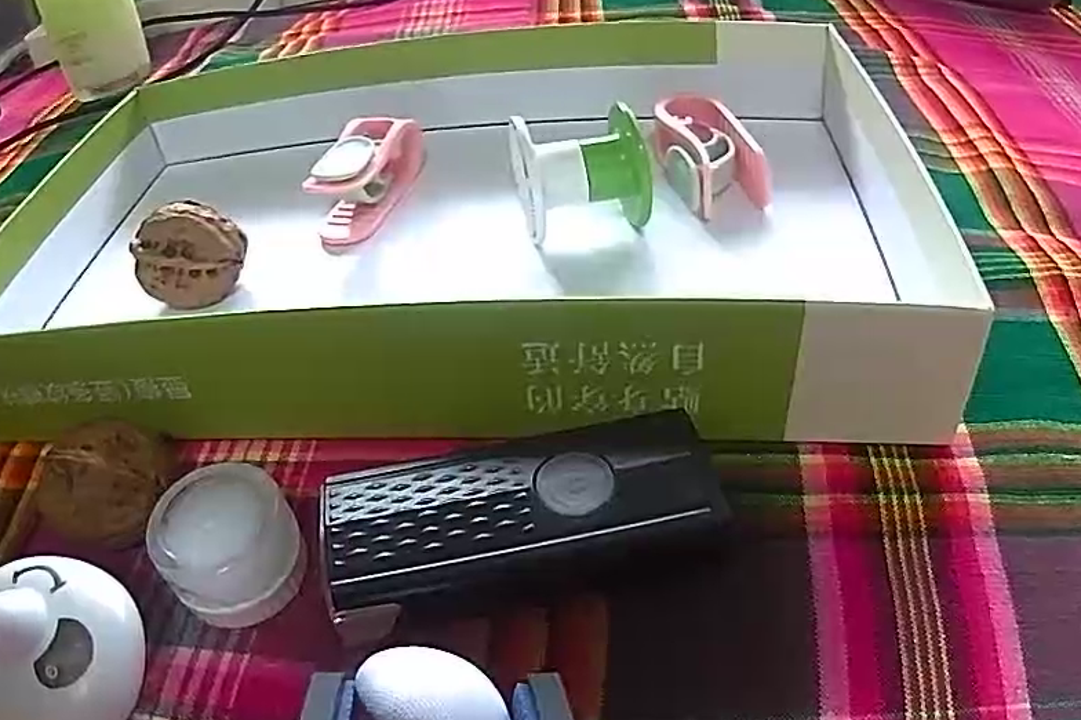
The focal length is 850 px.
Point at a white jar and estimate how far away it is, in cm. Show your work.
Location: (226, 540)
Edges: (164, 584), (291, 508)
Span in the image = √((291 - 164)² + (584 - 508)²) = 148 px
True span ≈ 2.7 cm
Distance from the camera = focal length × true span / span in the image = 850 × 2.7 / 148 = 15.5 cm
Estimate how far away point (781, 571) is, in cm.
14.2
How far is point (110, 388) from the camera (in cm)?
18.1
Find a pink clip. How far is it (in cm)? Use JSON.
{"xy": [364, 178], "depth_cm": 22.2}
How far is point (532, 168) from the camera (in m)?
0.195
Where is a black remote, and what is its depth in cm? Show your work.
Location: (523, 509)
Edges: (323, 552), (718, 475)
Span in the image = √((718 - 323)² + (552 - 475)²) = 402 px
True span ≈ 6.6 cm
Distance from the camera = focal length × true span / span in the image = 850 × 6.6 / 402 = 14.0 cm
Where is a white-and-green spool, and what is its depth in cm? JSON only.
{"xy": [581, 178], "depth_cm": 20.0}
